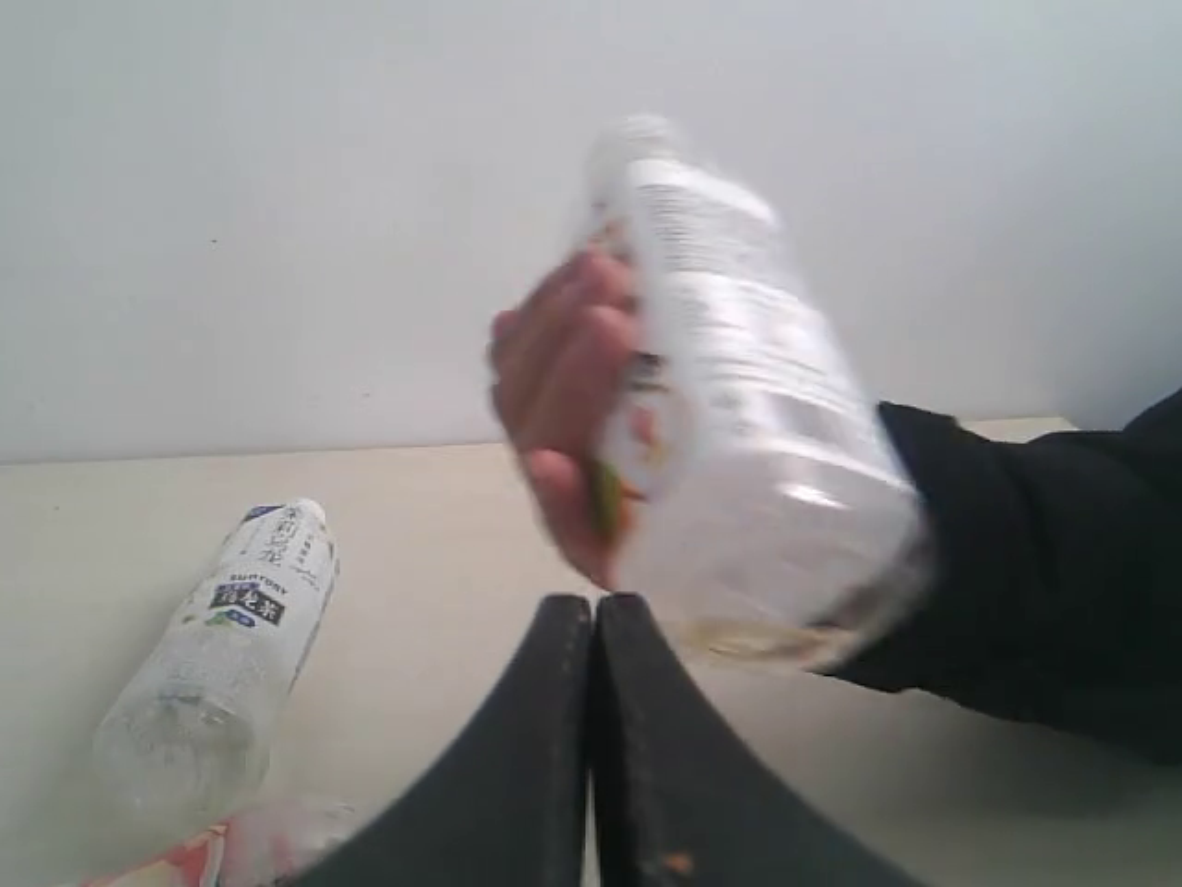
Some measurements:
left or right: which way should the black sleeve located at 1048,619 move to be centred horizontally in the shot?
Left
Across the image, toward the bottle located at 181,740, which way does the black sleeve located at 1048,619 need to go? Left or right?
Left
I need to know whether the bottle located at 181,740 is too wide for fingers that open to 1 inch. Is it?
Yes
